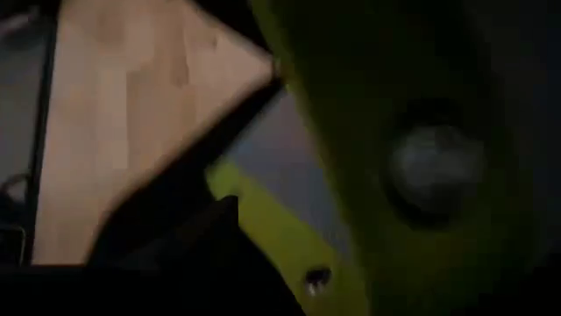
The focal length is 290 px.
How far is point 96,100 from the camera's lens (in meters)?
0.359

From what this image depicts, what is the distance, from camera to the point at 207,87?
322 millimetres

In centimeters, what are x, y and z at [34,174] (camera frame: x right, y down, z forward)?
(-29.6, 1.8, 34.0)

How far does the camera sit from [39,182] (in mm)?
333

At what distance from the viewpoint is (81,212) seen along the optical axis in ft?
0.989

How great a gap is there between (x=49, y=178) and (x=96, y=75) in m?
0.143

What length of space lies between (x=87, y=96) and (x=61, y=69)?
0.080 meters

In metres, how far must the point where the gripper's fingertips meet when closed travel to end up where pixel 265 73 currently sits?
0.231

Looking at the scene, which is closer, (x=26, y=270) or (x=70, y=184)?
(x=26, y=270)

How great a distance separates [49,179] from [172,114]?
16.6 centimetres

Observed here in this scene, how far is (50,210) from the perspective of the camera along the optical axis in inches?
12.34

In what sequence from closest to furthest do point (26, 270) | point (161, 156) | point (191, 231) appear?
point (26, 270), point (191, 231), point (161, 156)

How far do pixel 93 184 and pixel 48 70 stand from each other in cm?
22.2

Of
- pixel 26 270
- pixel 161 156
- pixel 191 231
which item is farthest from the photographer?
pixel 161 156

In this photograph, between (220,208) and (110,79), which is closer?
(220,208)

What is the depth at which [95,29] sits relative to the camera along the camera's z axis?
41.2 centimetres

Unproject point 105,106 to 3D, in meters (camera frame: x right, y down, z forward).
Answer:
(-0.218, -0.065, 0.352)

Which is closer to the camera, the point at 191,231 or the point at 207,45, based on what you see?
the point at 191,231

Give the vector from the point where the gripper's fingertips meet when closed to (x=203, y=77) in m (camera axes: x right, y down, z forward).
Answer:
(-0.100, -0.113, 0.220)

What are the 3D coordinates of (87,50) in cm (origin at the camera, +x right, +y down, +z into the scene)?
(-27.4, -15.4, 40.0)

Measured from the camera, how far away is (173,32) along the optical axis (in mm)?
368

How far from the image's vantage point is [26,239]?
296 mm

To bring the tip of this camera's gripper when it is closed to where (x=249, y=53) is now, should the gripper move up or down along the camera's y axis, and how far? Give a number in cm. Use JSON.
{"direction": "up", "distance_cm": 13.8}

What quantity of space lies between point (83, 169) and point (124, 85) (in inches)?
4.45

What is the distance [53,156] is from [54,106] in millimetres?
78

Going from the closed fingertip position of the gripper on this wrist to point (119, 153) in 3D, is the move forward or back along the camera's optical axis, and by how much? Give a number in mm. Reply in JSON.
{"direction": "forward", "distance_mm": 210}

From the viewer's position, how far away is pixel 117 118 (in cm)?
33.9
